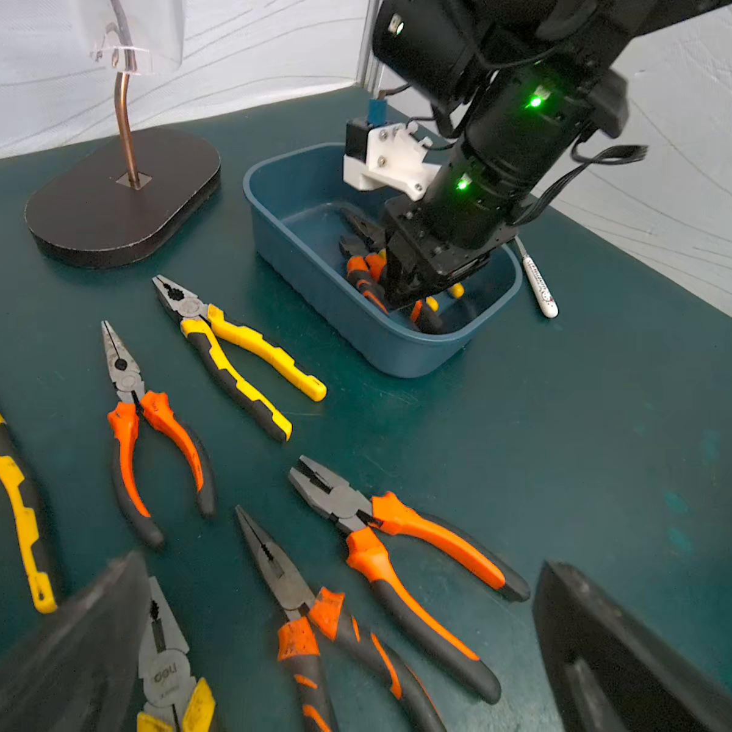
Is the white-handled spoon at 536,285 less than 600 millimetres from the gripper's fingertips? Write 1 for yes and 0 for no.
1
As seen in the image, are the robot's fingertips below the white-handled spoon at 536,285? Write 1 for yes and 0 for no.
1
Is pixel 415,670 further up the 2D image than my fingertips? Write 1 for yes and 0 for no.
0
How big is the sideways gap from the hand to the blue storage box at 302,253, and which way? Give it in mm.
31 millimetres left
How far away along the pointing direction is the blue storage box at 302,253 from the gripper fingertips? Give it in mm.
260 millimetres
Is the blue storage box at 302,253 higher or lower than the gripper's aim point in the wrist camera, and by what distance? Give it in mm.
8 millimetres up
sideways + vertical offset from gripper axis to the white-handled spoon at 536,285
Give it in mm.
209 millimetres right, 50 millimetres down
